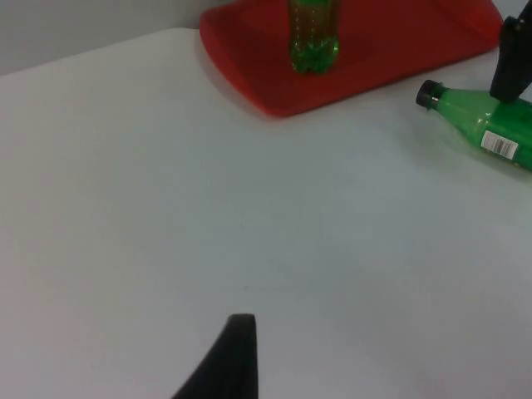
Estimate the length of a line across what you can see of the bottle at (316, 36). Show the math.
True size ≈ 5.8 cm
Edge pixels: (290, 36), (337, 36)
Size in the image = 337 - 290 = 47 px
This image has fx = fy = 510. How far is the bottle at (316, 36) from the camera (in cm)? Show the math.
Depth = focal length · true size / size in the image = 510 · 5.8 / 47 = 62.9 cm
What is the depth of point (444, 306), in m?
0.438
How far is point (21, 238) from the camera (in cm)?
50.7
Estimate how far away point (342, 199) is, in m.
0.520
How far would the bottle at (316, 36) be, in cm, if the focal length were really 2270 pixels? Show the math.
Depth = focal length · true size / size in the image = 2270 · 5.8 / 47 = 280.1 cm
